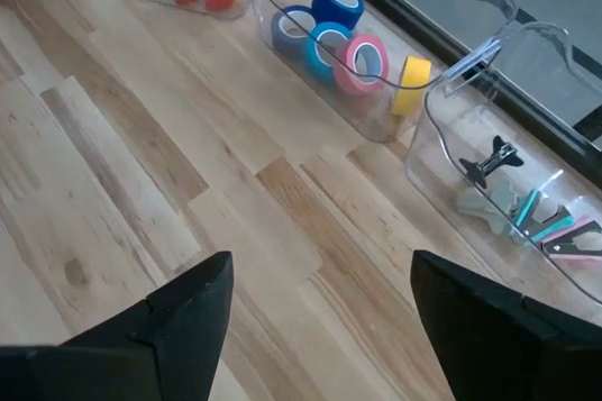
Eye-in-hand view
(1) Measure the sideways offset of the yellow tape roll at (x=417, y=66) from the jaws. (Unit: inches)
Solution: 5 in to the right.
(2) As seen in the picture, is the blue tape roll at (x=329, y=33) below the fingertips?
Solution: No.
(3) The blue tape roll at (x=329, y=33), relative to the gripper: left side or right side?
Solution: I'd say right.
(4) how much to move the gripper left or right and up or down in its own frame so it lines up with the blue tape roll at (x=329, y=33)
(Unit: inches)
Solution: Move 1 in to the right and 4 in up.
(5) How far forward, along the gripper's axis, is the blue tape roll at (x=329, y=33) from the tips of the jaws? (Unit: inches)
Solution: 14 in in the pointing direction.
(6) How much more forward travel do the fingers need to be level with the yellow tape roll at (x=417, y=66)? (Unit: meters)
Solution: Roughly 0.30 m.
